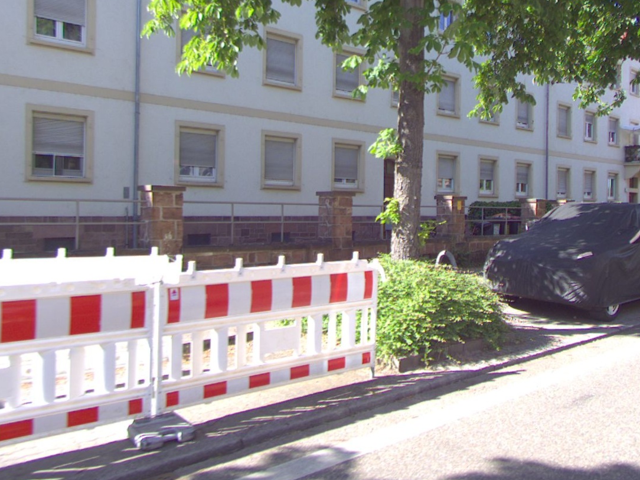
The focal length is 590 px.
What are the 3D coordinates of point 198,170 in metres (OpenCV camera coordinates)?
(-3.36, -1.86, 16.17)

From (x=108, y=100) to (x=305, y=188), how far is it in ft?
21.2

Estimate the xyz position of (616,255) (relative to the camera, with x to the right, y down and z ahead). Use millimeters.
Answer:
(4203, 204, 8250)

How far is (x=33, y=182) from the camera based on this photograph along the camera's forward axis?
1340 centimetres

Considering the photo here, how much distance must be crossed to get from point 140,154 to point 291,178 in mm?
4937

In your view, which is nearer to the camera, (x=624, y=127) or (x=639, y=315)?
(x=639, y=315)

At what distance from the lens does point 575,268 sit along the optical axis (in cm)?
809

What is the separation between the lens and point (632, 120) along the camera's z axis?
32.8 m

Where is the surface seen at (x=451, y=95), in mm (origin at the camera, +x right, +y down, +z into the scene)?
(5247, -5494, 22875)

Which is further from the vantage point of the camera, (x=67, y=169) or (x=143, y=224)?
(x=67, y=169)

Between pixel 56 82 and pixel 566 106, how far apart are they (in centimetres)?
2377

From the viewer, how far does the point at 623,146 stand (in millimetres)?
32234

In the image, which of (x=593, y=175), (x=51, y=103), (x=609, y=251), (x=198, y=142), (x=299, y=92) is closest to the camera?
(x=609, y=251)

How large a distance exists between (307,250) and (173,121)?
665cm

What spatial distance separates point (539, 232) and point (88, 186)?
34.1 ft

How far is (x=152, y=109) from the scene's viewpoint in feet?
49.3

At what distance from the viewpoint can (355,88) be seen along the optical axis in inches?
274

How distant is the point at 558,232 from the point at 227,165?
994 centimetres

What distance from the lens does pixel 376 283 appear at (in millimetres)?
6321

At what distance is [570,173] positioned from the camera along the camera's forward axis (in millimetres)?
28899

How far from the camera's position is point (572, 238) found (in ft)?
28.0

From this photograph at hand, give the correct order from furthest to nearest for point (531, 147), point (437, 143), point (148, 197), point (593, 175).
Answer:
1. point (593, 175)
2. point (531, 147)
3. point (437, 143)
4. point (148, 197)
